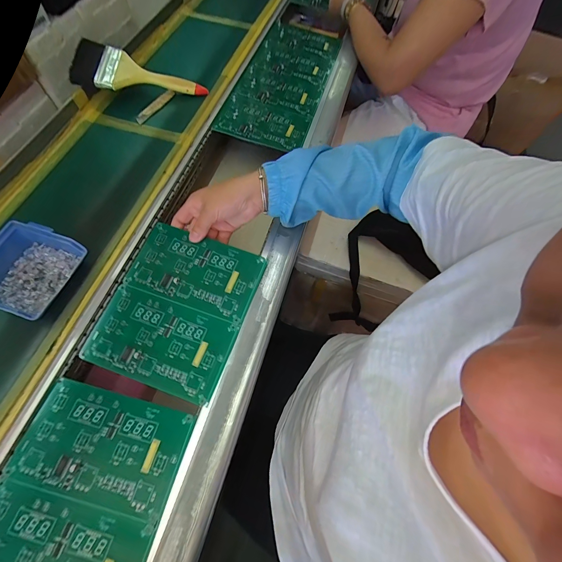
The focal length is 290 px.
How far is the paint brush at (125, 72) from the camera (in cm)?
57.3
